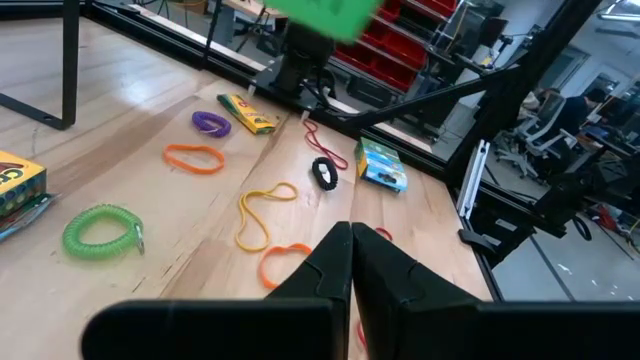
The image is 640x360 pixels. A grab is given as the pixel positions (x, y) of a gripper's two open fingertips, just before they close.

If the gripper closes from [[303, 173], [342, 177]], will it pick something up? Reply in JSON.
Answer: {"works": true}

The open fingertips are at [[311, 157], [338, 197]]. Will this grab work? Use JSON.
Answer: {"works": true}

